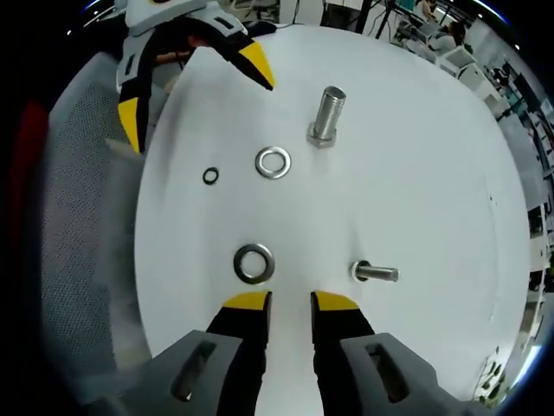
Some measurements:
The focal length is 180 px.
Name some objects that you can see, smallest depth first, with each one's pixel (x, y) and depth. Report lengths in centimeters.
1. silver metal bolt: [361, 271]; 14.0 cm
2. silver metal washer: [270, 267]; 15.2 cm
3. silver metal bolt: [322, 133]; 16.4 cm
4. silver metal washer: [260, 169]; 17.2 cm

